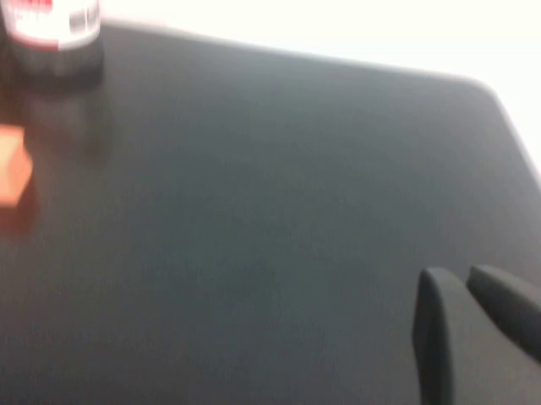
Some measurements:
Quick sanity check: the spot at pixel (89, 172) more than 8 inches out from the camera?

Yes.

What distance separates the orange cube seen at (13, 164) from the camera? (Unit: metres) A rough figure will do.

0.34

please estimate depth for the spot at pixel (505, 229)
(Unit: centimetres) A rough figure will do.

41

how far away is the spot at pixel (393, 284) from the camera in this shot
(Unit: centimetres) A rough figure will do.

34

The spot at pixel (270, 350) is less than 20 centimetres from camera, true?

No.

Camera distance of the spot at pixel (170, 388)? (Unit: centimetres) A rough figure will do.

26

